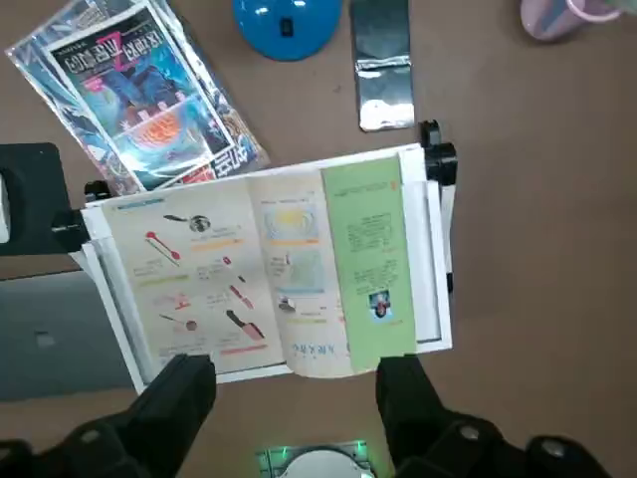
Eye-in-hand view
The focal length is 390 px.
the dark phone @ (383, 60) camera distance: 0.51 m
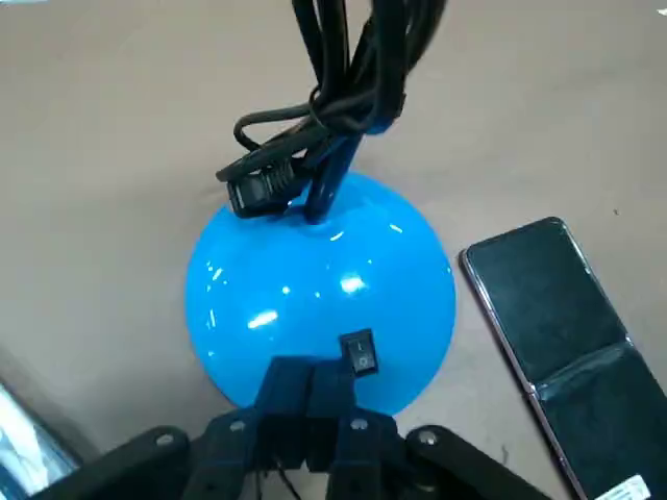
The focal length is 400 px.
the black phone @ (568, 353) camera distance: 0.22 m
